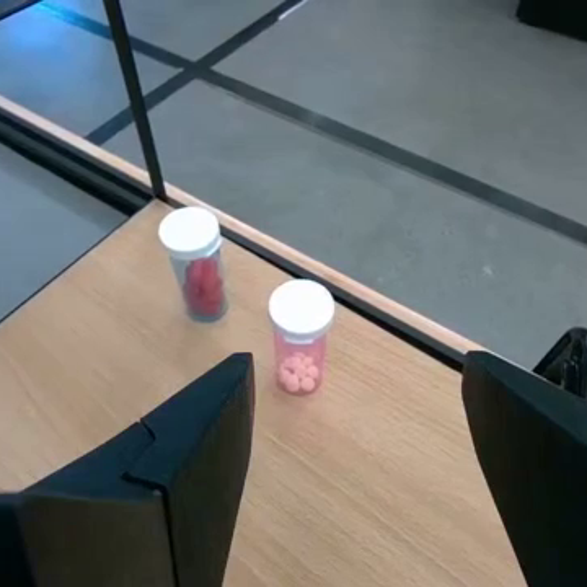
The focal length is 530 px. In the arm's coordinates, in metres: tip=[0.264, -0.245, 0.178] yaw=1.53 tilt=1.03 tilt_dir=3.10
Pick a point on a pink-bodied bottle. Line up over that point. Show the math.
Pink-bodied bottle: at (299, 333)
Going straight down, the gripper lands at: (341, 544)
Offset right in the picture ~ -0.018 m
Offset up in the picture ~ 0.061 m
Picture right, in the arm's axes = (cos(yaw), sin(yaw)) = (cos(1.53), sin(1.53)) = (0.041, 0.999)
Picture up, in the arm's axes = (-sin(yaw), cos(yaw)) = (-0.999, 0.041)
Move = offset right * picture right + offset up * picture up = -0.018 * (0.041, 0.999) + 0.061 * (-0.999, 0.041) = (-0.062, -0.015) m
New position = tip + move = (0.264, -0.245) + (-0.062, -0.015) = (0.202, -0.260) m
Length of the move = sqrt((-0.062)**2 + (-0.015)**2) = 0.064 m
Lined up before the move (within 0.02 m)? 0.064 >= 0.02, so no
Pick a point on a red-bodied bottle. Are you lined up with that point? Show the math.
Red-bodied bottle: at (194, 266)
Going straight down, the gripper lands at: (341, 544)
Offset right in the picture ~ -0.065 m
Offset up in the picture ~ 0.101 m
Picture right, in the arm's axes = (cos(yaw), sin(yaw)) = (cos(1.53), sin(1.53)) = (0.041, 0.999)
Picture up, in the arm's axes = (-sin(yaw), cos(yaw)) = (-0.999, 0.041)
Move = offset right * picture right + offset up * picture up = -0.065 * (0.041, 0.999) + 0.101 * (-0.999, 0.041) = (-0.104, -0.061) m
New position = tip + move = (0.264, -0.245) + (-0.104, -0.061) = (0.160, -0.306) m
Length of the move = sqrt((-0.104)**2 + (-0.061)**2) = 0.121 m
Lined up (within 0.02 m)? 0.121 >= 0.02, so no
